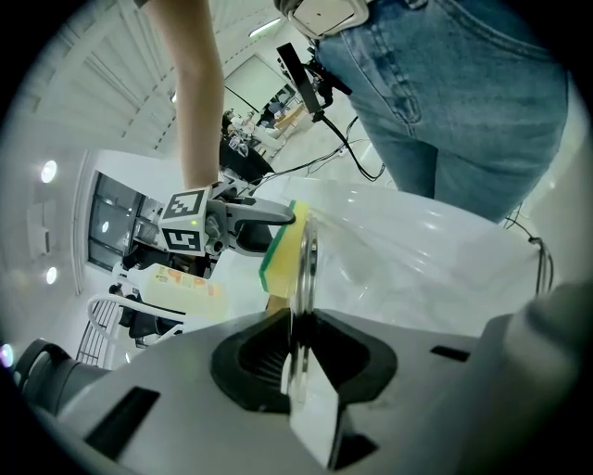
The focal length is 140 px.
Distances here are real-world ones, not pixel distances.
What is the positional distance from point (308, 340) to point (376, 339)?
61mm

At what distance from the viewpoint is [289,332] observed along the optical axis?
0.10 metres

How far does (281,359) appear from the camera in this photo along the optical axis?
83 mm

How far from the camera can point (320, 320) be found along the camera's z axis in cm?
8.6

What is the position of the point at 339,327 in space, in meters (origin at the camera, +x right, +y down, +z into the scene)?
(0.025, 0.053, 0.070)

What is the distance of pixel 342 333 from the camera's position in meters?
0.07

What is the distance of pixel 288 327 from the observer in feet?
0.31

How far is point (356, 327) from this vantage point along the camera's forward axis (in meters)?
0.07

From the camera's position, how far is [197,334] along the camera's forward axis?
0.05 meters

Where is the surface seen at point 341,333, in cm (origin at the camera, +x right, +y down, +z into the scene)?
(2.4, 5.4, 6.6)

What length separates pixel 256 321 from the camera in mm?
76

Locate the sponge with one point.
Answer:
(277, 256)

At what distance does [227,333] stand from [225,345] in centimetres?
1.1
